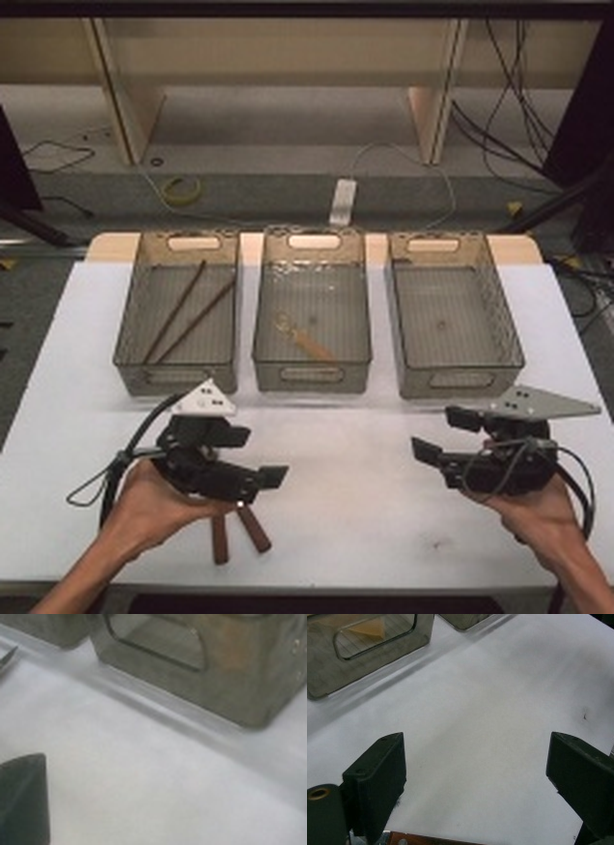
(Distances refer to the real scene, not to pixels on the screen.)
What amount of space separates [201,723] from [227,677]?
42 millimetres

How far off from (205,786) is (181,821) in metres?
0.026

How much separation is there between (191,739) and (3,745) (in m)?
0.127

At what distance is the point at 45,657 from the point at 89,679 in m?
0.057

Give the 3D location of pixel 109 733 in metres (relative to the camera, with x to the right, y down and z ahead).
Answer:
(-0.029, 0.003, 0.282)

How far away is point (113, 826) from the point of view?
23.0 centimetres

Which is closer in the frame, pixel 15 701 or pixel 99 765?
pixel 99 765

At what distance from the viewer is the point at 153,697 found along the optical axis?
0.300 m

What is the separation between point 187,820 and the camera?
8.87 inches

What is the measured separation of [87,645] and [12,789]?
0.294 metres

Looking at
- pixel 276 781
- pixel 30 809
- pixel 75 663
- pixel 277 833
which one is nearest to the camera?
pixel 30 809

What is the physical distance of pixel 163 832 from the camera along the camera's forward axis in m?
0.222

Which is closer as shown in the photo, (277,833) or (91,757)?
(277,833)

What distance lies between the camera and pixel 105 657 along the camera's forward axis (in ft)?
1.074

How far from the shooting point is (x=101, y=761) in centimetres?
26.6

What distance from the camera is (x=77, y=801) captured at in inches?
9.69

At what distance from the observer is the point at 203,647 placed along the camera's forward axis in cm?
24.0

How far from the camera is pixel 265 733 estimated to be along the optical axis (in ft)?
0.846

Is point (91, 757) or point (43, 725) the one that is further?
point (43, 725)

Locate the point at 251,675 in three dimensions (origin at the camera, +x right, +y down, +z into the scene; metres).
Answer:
(0.051, -0.028, 0.231)

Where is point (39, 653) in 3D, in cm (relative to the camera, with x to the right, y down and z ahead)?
(-9.6, -6.4, 36.7)

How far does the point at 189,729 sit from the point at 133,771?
4.5 cm

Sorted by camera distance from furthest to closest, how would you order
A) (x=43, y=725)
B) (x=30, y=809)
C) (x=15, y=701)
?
(x=15, y=701), (x=43, y=725), (x=30, y=809)
